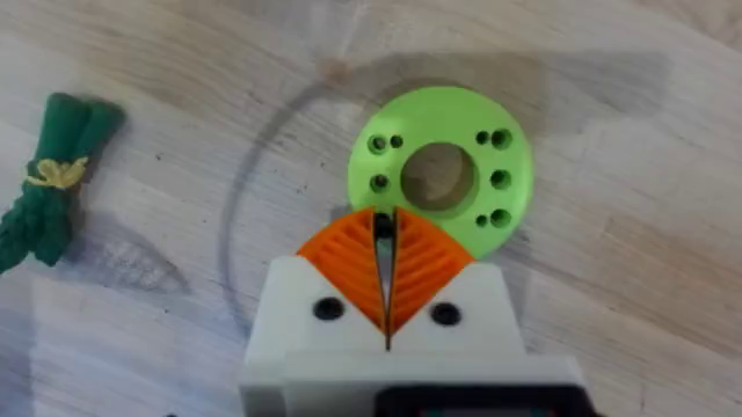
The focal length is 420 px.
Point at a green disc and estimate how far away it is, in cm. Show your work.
Position in the image: (436, 115)
Edge pixels: (361, 129), (530, 197)
Size in the image = sqrt((530 - 361)^2 + (197 - 129)^2) = 182 px
Actual size ≈ 8.8 cm
Distance from the camera = focal length * actual size / size in the image = 420 * 8.8 / 182 = 20.3 cm
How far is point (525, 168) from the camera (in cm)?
20.2
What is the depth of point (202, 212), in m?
0.233
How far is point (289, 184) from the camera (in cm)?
22.8
